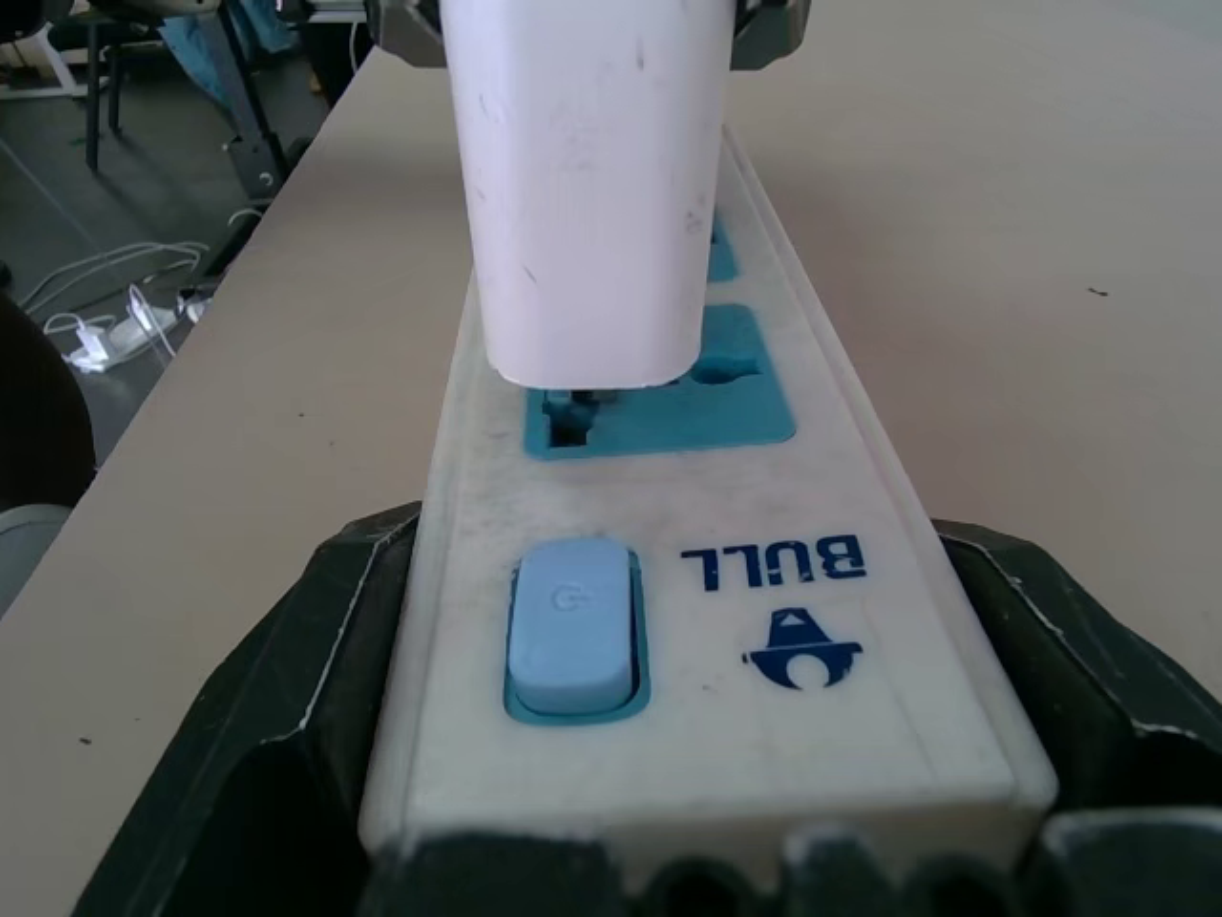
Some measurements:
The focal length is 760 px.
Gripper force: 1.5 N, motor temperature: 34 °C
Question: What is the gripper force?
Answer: The gripper force is 1.5 N.

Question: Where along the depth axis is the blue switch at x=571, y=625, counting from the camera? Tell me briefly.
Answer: The blue switch at x=571, y=625 sits 2.7 inches from the camera.

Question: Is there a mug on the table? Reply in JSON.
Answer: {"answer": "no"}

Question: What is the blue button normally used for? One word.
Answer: Switching

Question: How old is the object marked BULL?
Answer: I can't tell its age from the photo.

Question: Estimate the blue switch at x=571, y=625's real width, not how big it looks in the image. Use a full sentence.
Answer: From the image, the width of the blue switch at x=571, y=625 is estimated at 0.4 inches.

